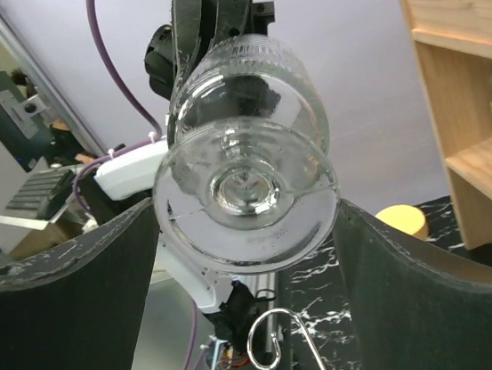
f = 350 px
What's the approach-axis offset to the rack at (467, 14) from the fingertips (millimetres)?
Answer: 253mm
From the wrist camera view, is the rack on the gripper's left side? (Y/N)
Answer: N
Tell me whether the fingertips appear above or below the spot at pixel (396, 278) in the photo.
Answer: above
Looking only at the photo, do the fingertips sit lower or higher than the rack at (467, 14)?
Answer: lower
